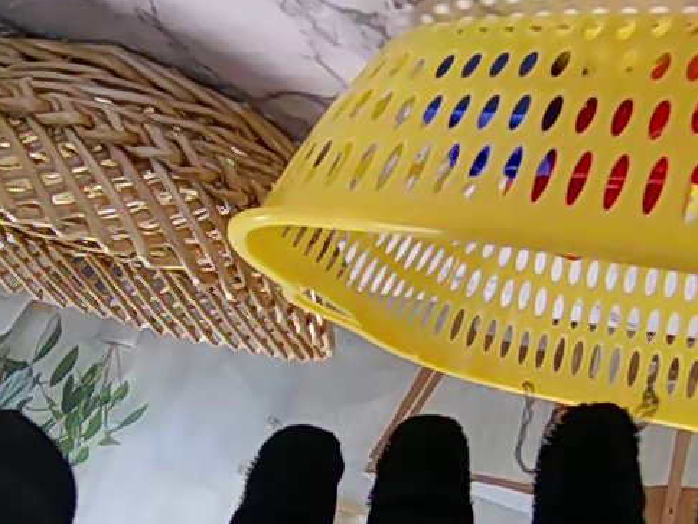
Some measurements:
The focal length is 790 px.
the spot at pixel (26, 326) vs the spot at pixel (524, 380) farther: spot at pixel (26, 326)
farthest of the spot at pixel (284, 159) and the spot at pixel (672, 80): spot at pixel (284, 159)
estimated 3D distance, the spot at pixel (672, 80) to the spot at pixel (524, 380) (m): 0.155
